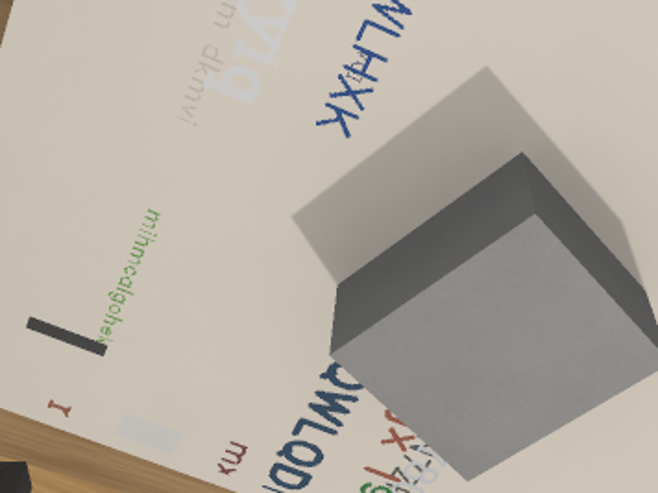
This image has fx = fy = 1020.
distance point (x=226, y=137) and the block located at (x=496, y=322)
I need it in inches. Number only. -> 2.7
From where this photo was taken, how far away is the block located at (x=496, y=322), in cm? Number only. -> 20.6
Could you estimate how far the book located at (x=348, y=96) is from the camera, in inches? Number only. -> 8.3
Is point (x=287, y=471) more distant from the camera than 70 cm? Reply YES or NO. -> NO
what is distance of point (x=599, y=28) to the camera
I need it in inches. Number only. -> 7.9
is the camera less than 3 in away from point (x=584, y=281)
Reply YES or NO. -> NO
